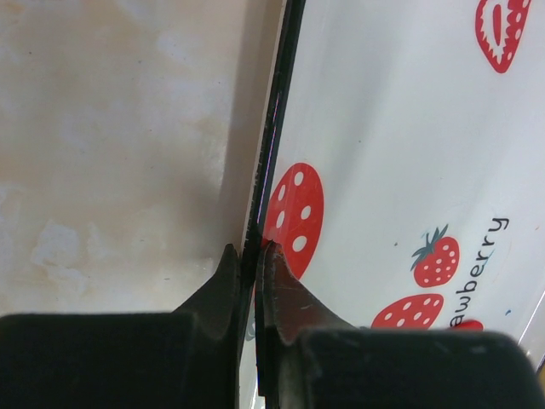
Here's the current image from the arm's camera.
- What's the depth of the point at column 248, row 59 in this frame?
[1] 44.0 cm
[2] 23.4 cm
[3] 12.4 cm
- [3]
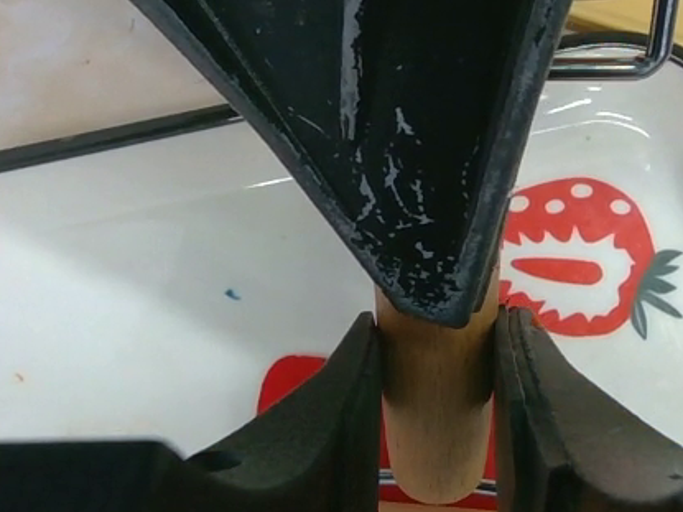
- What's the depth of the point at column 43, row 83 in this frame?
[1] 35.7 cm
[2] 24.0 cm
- [2]
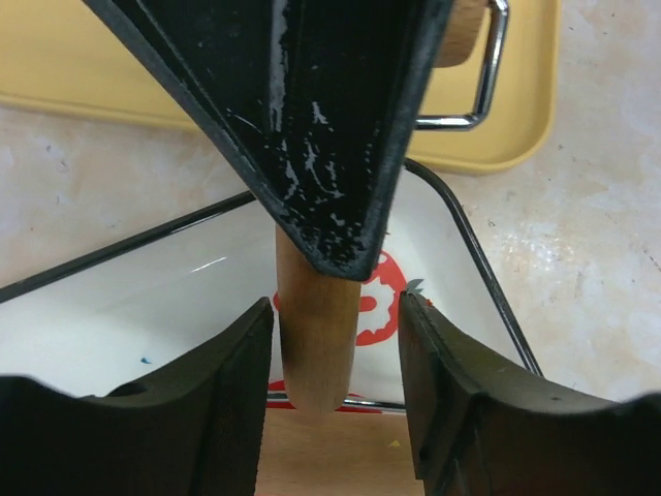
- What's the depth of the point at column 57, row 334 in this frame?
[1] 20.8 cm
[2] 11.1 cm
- [1]
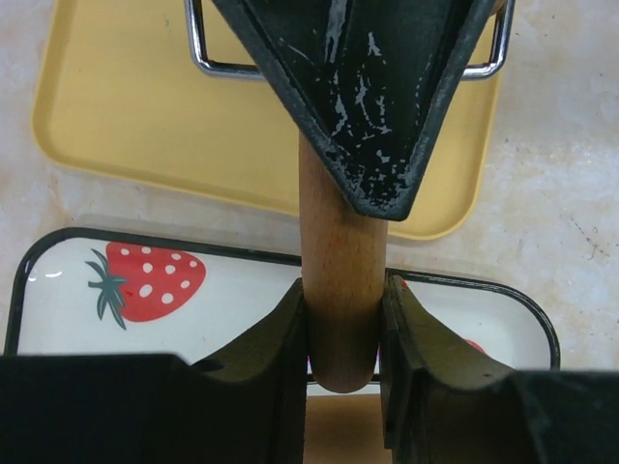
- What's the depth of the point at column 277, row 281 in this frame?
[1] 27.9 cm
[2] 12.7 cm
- [1]
